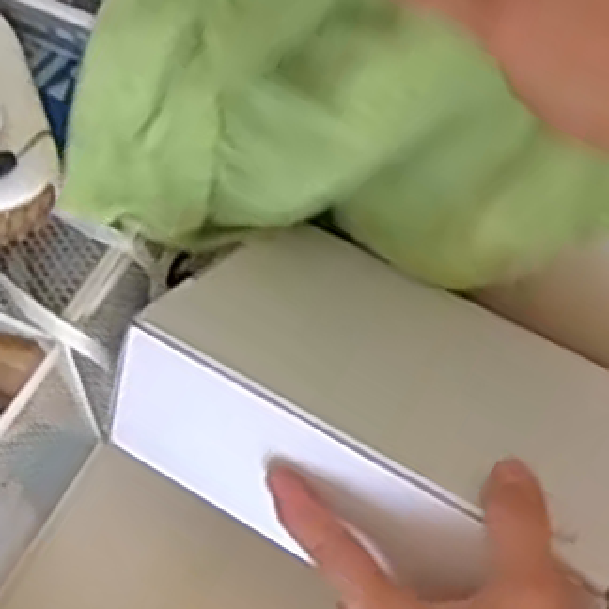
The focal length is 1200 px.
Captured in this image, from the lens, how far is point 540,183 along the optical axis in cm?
46.7

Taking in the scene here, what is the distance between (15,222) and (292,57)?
132 mm

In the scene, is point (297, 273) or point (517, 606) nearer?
point (517, 606)

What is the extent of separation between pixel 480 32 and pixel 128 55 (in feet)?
0.492

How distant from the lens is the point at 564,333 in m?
0.572

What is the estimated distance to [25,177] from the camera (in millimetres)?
438

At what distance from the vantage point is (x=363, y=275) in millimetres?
521

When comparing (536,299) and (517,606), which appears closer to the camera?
(517,606)

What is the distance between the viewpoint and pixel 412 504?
42.4 cm

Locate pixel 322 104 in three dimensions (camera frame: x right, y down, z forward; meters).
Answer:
(0.007, -0.077, 0.460)

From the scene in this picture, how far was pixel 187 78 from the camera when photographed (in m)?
0.478

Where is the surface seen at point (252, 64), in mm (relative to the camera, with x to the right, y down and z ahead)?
(-21, -97, 485)

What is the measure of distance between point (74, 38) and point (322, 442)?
0.640 ft

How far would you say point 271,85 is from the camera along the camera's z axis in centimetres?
47.8

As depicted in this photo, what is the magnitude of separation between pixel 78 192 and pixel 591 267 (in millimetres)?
222

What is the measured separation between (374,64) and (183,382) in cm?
13.8

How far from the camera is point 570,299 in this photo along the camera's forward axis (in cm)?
55.2

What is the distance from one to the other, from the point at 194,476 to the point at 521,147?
0.180m

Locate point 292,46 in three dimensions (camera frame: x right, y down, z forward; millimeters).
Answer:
(-5, -105, 487)

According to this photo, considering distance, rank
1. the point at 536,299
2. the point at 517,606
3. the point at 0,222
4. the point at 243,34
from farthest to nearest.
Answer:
the point at 536,299
the point at 243,34
the point at 0,222
the point at 517,606

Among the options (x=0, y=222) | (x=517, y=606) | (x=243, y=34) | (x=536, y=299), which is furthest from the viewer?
(x=536, y=299)

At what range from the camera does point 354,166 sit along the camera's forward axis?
1.546 feet
